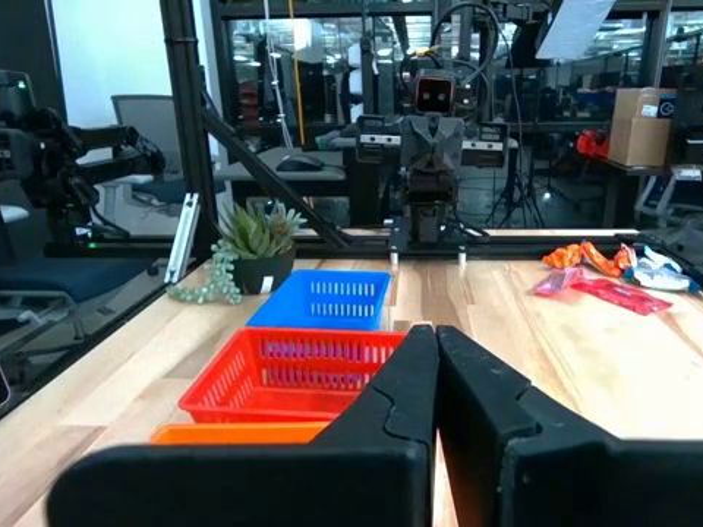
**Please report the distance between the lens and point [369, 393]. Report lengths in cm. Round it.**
7 cm.

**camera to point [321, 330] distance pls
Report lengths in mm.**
411 mm.

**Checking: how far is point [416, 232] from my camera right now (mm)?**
770 mm.

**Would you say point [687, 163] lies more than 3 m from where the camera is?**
No.

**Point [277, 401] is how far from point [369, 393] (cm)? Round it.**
36 cm.

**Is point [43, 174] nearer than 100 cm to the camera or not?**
Yes.

